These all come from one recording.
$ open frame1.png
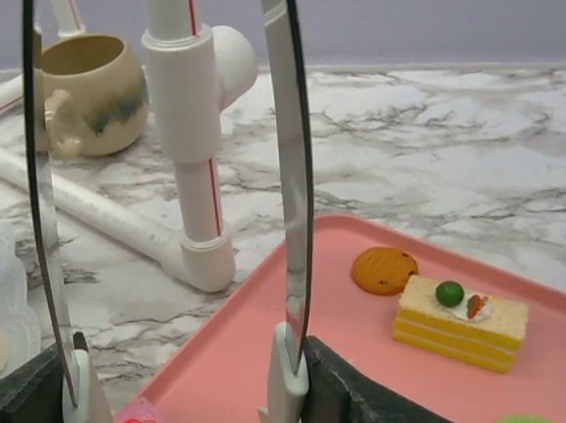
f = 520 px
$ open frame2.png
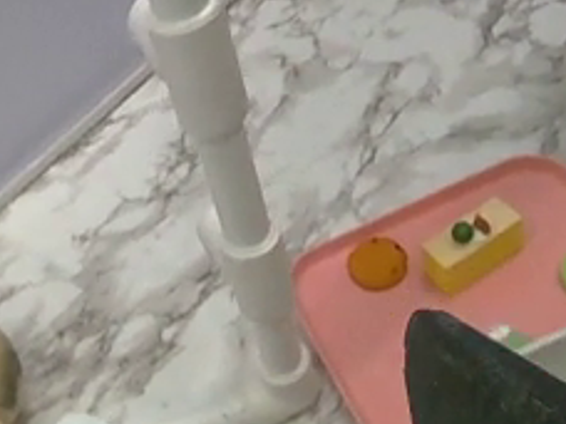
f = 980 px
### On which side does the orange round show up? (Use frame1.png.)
right

